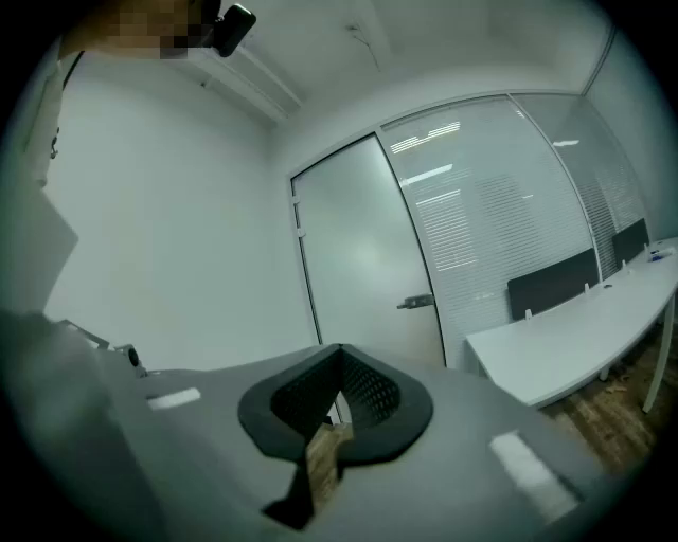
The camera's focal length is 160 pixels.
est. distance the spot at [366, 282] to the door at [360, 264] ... 5 inches.
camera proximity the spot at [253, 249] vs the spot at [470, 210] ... The spot at [470, 210].
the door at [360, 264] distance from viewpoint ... 41 inches.
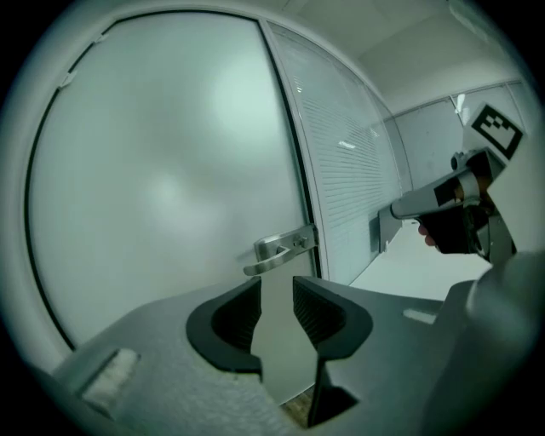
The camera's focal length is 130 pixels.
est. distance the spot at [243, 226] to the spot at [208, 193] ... 4 inches.
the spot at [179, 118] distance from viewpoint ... 8 inches.
